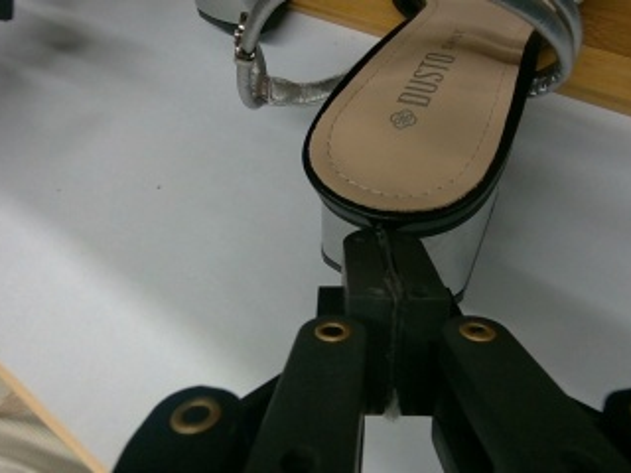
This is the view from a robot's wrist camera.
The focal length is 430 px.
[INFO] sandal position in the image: (x=426, y=127)
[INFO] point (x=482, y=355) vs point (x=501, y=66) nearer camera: Point (x=482, y=355).
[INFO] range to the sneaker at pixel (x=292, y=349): No sneaker visible.
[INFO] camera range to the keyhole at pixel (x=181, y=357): Not found.
